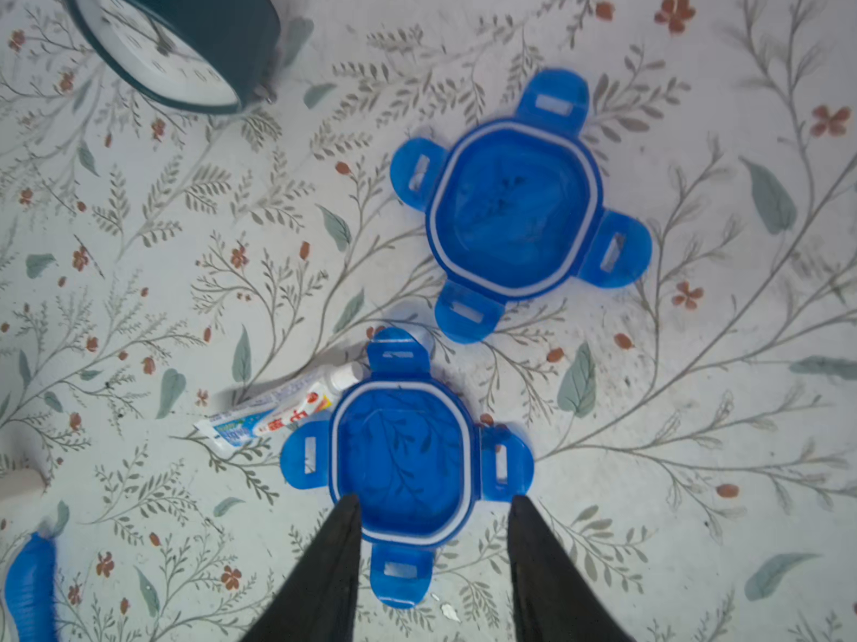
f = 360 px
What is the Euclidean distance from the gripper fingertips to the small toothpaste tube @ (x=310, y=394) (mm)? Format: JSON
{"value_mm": 121}
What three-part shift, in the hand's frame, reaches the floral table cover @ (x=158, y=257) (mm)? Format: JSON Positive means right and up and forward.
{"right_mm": -194, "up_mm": 6, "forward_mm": 177}
